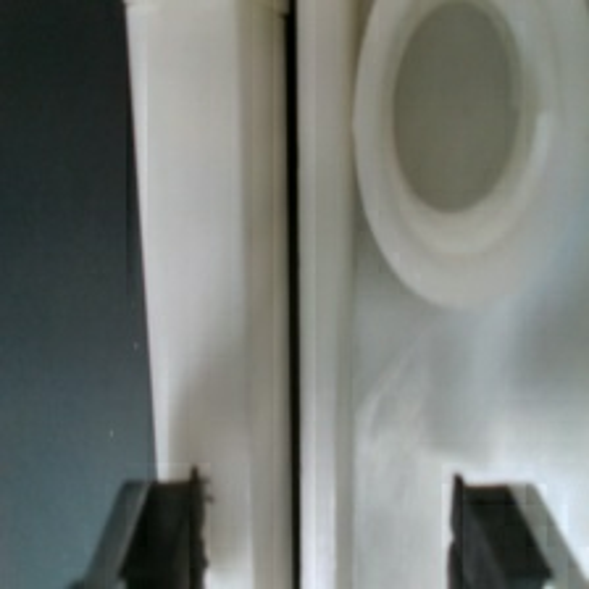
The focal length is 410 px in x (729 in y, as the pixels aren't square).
Along the camera's viewing axis, point [432, 422] is 97 millimetres out.
Along the camera's viewing axis, point [98, 403] is 125 millimetres out.
Along the camera's viewing axis, point [67, 240] is 119 millimetres out.
